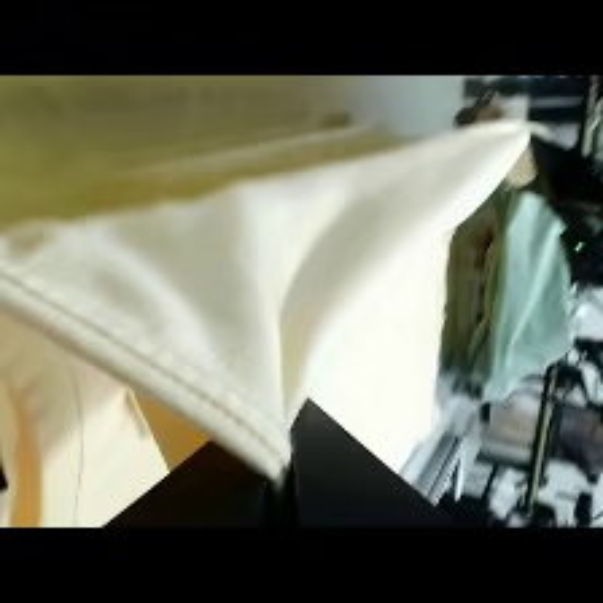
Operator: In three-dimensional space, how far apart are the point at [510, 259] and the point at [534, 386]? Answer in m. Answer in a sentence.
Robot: Going straight from the point at [510, 259] to the point at [534, 386] covers 2.18 m.
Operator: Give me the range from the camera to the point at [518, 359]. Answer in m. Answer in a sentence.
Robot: The camera's distance to the point at [518, 359] comes out to 0.96 m.
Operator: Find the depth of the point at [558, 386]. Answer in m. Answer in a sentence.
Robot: The depth of the point at [558, 386] is 2.86 m.
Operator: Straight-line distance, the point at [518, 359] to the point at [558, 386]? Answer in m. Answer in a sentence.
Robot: The distance from the point at [518, 359] to the point at [558, 386] is 2.11 m.
